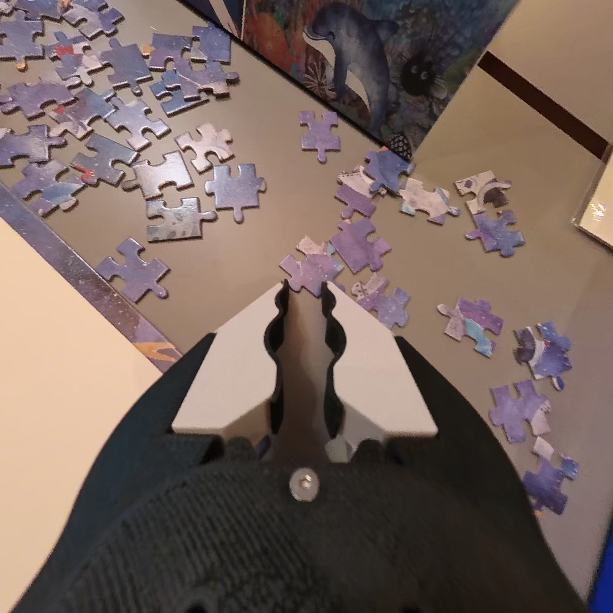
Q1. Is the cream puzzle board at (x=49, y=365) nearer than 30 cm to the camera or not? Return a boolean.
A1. true

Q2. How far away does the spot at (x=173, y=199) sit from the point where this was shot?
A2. 16.2 cm

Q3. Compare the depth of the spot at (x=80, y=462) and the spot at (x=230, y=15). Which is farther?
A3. the spot at (x=230, y=15)

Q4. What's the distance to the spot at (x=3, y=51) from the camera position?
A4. 17.1 cm

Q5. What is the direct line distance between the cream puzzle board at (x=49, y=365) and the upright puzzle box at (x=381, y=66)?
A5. 25.2 cm

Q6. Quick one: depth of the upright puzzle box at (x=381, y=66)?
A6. 15.5 cm

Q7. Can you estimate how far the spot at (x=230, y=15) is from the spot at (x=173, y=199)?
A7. 14.2 cm

